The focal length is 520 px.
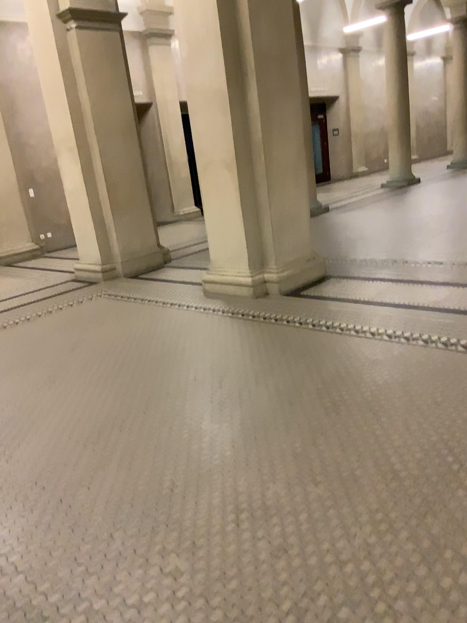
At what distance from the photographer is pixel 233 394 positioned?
3.06 m

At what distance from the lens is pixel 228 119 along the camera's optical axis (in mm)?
4762

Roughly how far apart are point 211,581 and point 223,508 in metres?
0.36

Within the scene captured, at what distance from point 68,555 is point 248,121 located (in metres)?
3.96

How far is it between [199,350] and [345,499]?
197cm

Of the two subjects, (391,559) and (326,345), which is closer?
(391,559)

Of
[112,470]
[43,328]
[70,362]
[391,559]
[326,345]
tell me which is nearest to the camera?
[391,559]

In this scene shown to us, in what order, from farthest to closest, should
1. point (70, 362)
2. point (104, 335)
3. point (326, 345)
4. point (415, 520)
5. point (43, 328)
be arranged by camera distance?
point (43, 328), point (104, 335), point (70, 362), point (326, 345), point (415, 520)

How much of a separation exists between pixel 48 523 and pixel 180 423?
0.86m

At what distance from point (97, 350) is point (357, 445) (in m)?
2.42

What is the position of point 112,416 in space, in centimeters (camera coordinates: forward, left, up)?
(300, 70, -65)

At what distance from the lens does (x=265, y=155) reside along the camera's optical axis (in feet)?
16.0

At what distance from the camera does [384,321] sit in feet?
12.8

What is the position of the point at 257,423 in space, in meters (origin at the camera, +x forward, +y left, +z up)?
(2.69, -0.13, -0.62)

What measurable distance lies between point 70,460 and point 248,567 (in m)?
1.21

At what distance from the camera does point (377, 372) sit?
3.08 metres

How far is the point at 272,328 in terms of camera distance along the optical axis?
4141 millimetres

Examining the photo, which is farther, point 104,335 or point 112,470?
point 104,335

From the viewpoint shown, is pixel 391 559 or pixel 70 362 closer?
pixel 391 559

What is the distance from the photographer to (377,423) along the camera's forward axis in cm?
253

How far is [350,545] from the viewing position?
180 centimetres

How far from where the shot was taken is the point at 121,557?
6.19 ft

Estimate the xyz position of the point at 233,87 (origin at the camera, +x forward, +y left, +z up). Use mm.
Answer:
(4734, -10, 1993)
